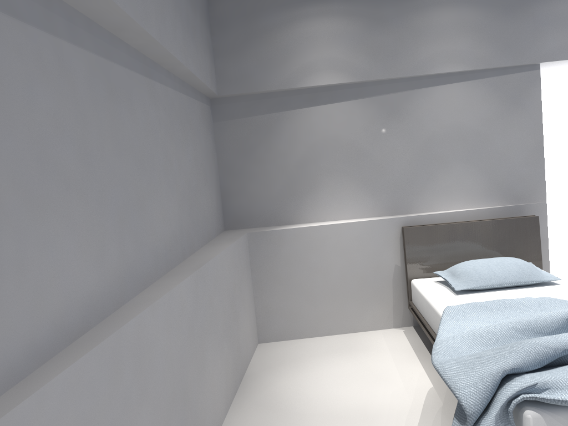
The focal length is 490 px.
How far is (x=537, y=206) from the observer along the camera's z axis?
13.0 feet

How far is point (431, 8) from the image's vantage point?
3831 millimetres

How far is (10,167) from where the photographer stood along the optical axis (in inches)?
50.4

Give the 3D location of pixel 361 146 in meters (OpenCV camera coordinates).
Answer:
(0.64, -0.54, 4.02)

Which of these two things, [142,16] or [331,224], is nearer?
[142,16]

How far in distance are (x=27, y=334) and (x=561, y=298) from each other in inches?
115

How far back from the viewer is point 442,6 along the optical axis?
383cm

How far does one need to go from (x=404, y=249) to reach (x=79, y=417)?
118 inches

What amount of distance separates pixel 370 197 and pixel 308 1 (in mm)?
1619

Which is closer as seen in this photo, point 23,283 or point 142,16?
point 23,283

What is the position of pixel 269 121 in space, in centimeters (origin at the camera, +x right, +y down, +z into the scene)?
(-12, -75, 404)

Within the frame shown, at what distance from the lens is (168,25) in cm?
247

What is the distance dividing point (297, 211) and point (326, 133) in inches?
26.9

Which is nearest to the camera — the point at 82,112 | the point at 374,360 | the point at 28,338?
the point at 28,338

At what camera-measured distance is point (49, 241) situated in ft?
4.71

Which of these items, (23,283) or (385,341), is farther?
(385,341)

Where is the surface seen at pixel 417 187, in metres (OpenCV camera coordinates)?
(1.09, -0.21, 4.03)

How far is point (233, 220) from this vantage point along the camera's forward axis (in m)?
4.13

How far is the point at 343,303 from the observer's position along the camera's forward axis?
155 inches

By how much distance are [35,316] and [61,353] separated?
16 cm

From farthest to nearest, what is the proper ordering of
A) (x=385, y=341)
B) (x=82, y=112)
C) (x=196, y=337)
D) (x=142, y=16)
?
(x=385, y=341) → (x=196, y=337) → (x=142, y=16) → (x=82, y=112)

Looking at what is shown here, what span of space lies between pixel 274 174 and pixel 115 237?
7.52 feet

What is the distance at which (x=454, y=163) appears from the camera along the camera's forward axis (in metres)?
3.99
